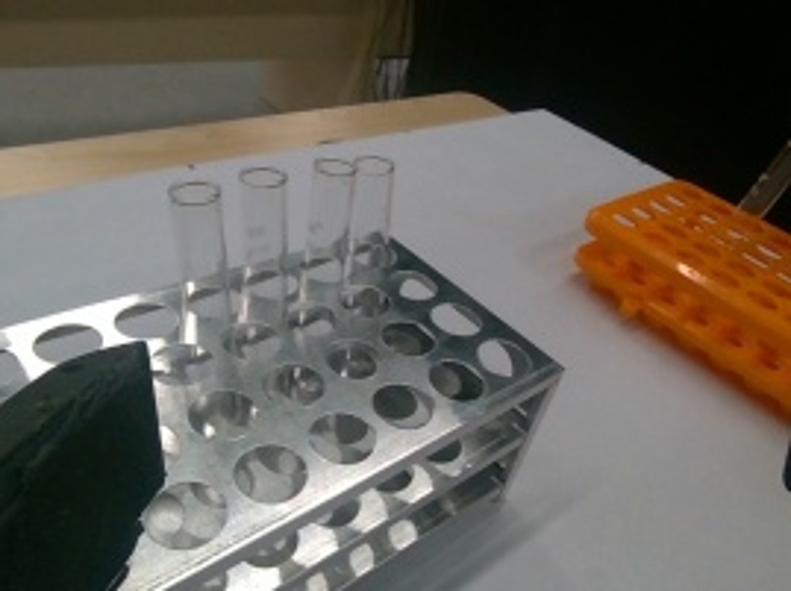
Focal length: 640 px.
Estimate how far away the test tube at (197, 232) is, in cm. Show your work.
Actual span: about 4.2 cm
Edge pixels: (194, 185), (205, 316)
Apparent span = sqrt((205 - 194)^2 + (316 - 185)^2) = 131 px
Distance from the camera = focal length * actual span / apparent span = 640 * 4.2 / 131 = 20.5 cm
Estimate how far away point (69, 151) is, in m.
0.457
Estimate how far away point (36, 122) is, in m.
1.818
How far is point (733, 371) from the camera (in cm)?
35.9
